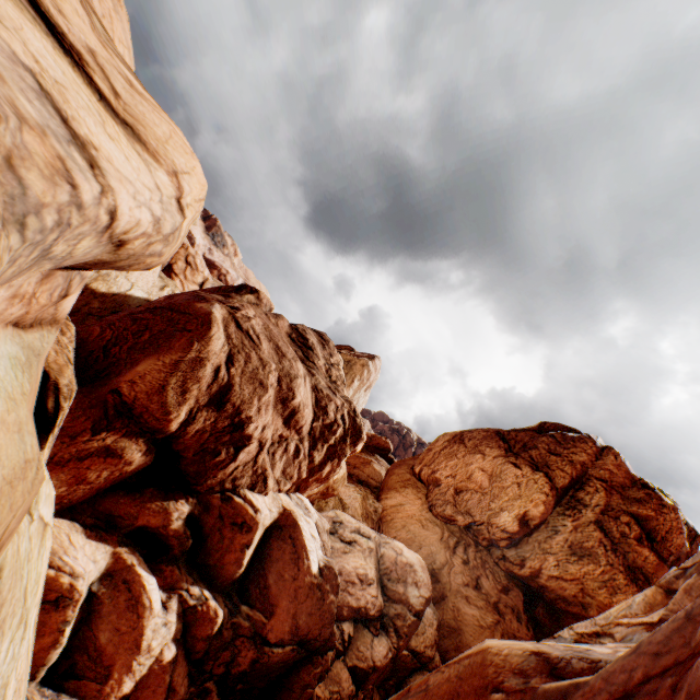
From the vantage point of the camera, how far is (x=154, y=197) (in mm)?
4121

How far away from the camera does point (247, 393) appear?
52.2 feet

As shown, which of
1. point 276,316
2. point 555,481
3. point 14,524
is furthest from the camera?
point 555,481

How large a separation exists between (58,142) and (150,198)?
131 centimetres

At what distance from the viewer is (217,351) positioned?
50.5 ft

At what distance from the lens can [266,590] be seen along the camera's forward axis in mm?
14805

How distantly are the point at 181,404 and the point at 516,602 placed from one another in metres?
33.8

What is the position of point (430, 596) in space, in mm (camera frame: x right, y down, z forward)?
(5785, 17749, 25188)

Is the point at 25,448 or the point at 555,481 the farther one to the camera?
the point at 555,481

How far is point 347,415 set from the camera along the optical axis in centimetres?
2308

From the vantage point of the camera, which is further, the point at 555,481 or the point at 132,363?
the point at 555,481

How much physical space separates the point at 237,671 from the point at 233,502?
18.9ft

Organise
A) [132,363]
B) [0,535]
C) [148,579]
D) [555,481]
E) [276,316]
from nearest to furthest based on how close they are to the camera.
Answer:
[0,535] < [148,579] < [132,363] < [276,316] < [555,481]

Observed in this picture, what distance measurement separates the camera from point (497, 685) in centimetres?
525

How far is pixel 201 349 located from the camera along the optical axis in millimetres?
14680

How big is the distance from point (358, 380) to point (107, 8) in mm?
35063

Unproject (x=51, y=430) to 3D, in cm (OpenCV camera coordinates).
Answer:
(-785, 212, 922)

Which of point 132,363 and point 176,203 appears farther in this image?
point 132,363

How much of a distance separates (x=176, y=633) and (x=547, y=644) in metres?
12.0

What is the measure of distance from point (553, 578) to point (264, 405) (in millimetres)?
26515

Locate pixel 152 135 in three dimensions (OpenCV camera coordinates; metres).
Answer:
(-2.56, -2.78, 4.54)

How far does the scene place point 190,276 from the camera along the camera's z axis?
53219 mm

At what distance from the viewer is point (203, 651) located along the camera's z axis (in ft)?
40.8
